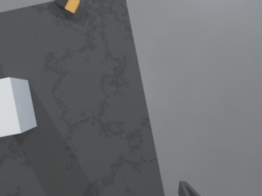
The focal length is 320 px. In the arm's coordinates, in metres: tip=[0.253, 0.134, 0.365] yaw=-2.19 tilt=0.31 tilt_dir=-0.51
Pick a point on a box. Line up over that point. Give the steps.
Box: at (6, 106)
Where the gripper would land: (99, 120)
Gap right in the picture ≈ -0.112 m
Gap up in the picture ≈ 0.021 m
Picture right, in the arm's axes = (cos(yaw), sin(yaw)) = (cos(-2.19), sin(-2.19)) = (-0.580, -0.814)
Picture up, in the arm's axes = (-sin(yaw), cos(yaw)) = (0.814, -0.580)
Move = gap right * picture right + gap up * picture up = -0.112 * (-0.580, -0.814) + 0.021 * (0.814, -0.580) = (0.082, 0.079) m
New position = tip + move = (0.253, 0.134) + (0.082, 0.079) = (0.335, 0.213) m
Distance to move = sqrt(0.082^2 + 0.079^2) = 0.114 m
Already lined up (within 0.02 m)? 0.114 >= 0.02, so no
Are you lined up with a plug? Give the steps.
Plug: at (66, 2)
Where the gripper would land: (99, 120)
Gap right in the picture ≈ -0.051 m
Gap up in the picture ≈ 0.170 m
Picture right, in the arm's axes = (cos(yaw), sin(yaw)) = (cos(-2.19), sin(-2.19)) = (-0.580, -0.814)
Picture up, in the arm's axes = (-sin(yaw), cos(yaw)) = (0.814, -0.580)
Move = gap right * picture right + gap up * picture up = -0.051 * (-0.580, -0.814) + 0.170 * (0.814, -0.580) = (0.168, -0.057) m
New position = tip + move = (0.253, 0.134) + (0.168, -0.057) = (0.421, 0.077) m
Distance to move = sqrt(0.168^2 + (-0.057)^2) = 0.177 m
Lined up (within 0.02 m)? 0.177 >= 0.02, so no
